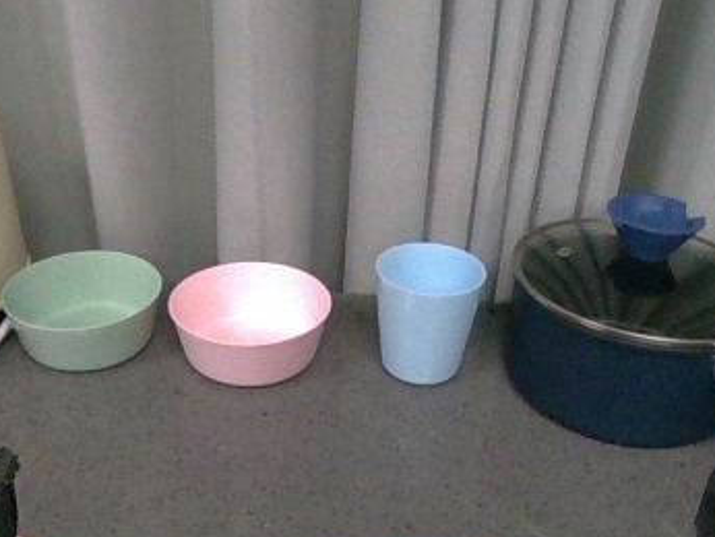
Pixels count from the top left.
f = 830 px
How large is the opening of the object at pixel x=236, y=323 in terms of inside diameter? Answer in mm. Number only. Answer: 113
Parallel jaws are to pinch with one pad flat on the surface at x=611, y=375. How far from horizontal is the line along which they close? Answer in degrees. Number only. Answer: 4
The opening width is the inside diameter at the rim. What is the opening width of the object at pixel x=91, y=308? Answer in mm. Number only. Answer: 110
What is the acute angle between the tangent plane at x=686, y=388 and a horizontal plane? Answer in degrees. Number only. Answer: 87
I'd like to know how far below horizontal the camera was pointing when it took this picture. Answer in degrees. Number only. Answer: 28
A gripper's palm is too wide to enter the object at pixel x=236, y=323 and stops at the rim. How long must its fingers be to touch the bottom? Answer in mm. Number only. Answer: 39
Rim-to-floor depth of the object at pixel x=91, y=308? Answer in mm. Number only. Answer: 36
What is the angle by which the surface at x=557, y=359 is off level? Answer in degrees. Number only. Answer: 86
